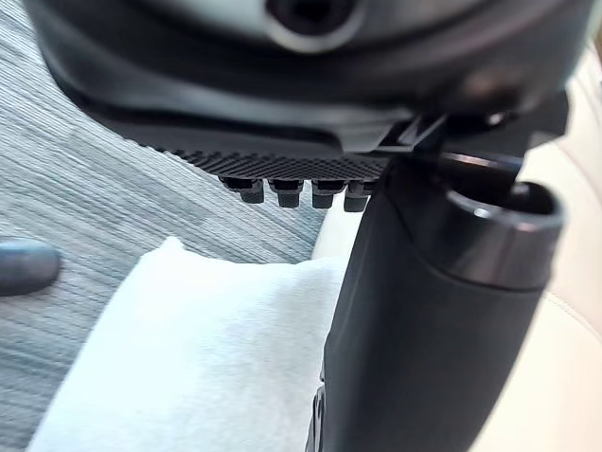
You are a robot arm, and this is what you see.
**Quick one: depth of the cushion at (178, 359)?
A: 14.8 in
B: 26.4 in
C: 4.6 in
D: 8.3 in**
D

**Which has the larger distance to the camera, the spot at pixel (26, 347) or the spot at pixel (382, 189)?
A: the spot at pixel (26, 347)
B: the spot at pixel (382, 189)**
A

**Is the spot at pixel (51, 253) out past 27 in from the camera?
A: Yes
B: No**
B

**Tell me how far into the scene the spot at pixel (525, 194) sits, measured from the camera.
A: 0.5 in
B: 4.0 in
C: 2.0 in
D: 1.0 in**
C

**Who's closer to the camera, the spot at pixel (276, 275) or the spot at pixel (265, 17)?
A: the spot at pixel (276, 275)
B: the spot at pixel (265, 17)**
B

